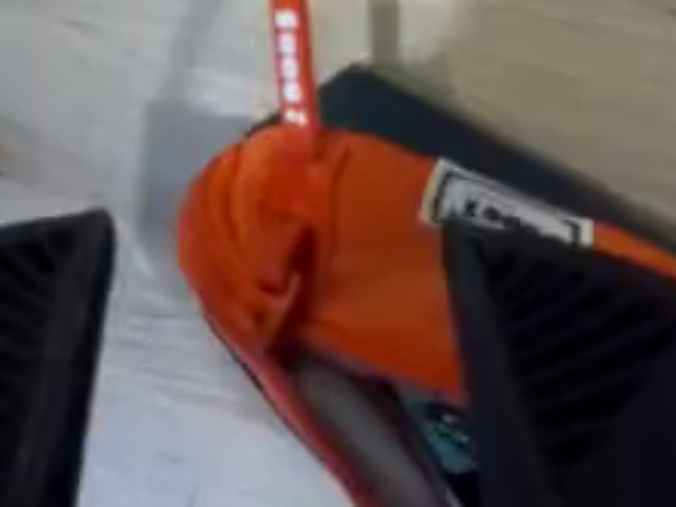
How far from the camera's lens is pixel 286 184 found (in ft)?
0.76

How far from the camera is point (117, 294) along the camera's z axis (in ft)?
1.01

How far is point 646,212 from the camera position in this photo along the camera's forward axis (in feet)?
0.94

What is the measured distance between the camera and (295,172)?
0.23 m

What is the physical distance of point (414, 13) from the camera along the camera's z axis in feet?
0.92

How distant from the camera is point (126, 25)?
290 mm

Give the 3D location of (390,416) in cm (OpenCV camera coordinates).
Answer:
(0.9, 3.0, 21.5)

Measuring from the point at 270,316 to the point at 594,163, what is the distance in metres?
0.12

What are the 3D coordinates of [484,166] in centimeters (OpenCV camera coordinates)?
(3.6, -2.2, 28.3)

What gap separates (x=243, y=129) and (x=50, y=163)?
0.181ft

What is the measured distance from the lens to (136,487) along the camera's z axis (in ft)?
1.06

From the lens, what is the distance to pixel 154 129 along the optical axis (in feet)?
0.97

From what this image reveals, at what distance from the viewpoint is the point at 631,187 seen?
286 millimetres

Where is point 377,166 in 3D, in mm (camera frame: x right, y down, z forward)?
(8, -19, 243)

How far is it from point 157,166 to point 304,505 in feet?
0.34

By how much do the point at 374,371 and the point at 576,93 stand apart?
0.11m

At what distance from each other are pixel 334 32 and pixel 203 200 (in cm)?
7.1
